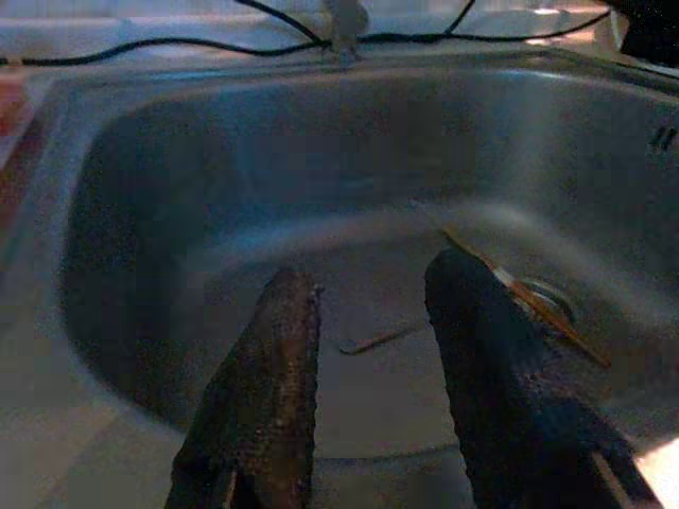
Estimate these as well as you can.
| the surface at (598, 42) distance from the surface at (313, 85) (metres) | 0.372 |
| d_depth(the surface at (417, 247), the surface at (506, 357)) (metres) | 0.414 |
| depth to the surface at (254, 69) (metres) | 0.397 |
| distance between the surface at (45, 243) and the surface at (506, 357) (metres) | 0.195 |
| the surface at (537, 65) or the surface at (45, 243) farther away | surface at (537, 65) |
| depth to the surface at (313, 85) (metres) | 0.406 |
